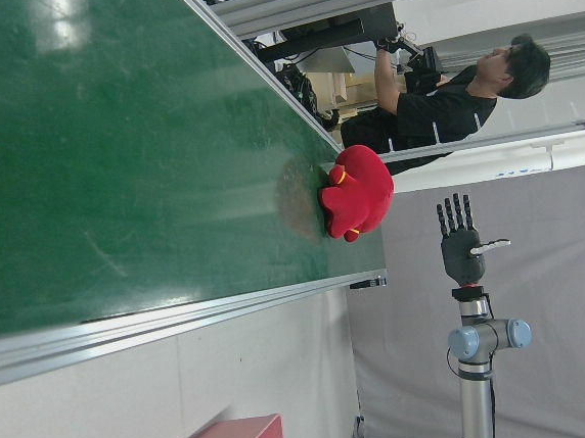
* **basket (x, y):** not in the image
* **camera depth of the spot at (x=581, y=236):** 1.6 meters
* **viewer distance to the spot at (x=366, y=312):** 1.8 meters
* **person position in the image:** (x=443, y=101)
